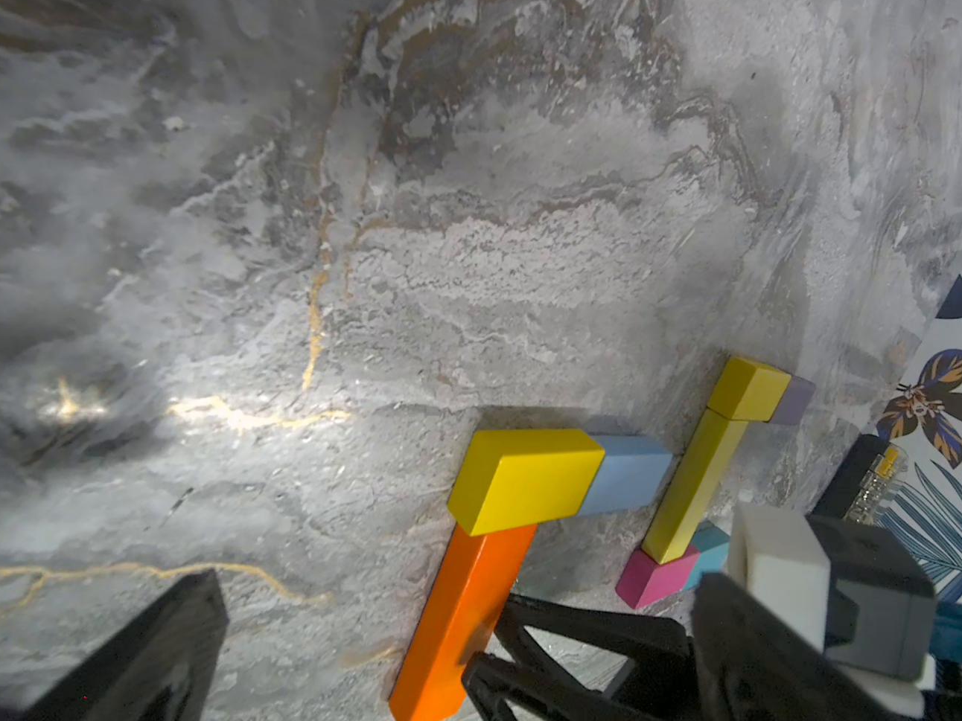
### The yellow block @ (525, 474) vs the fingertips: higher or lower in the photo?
Higher

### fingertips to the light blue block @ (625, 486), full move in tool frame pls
73 millimetres right, 70 millimetres down, 102 millimetres forward

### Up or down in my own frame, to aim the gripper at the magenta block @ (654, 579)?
Down

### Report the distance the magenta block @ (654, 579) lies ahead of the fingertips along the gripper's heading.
134 millimetres

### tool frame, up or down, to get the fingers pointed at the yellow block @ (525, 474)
Down

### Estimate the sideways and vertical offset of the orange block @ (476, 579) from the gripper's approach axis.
7 millimetres right, 71 millimetres down

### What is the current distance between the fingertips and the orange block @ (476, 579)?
93 millimetres

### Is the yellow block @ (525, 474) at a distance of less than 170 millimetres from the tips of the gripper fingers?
Yes

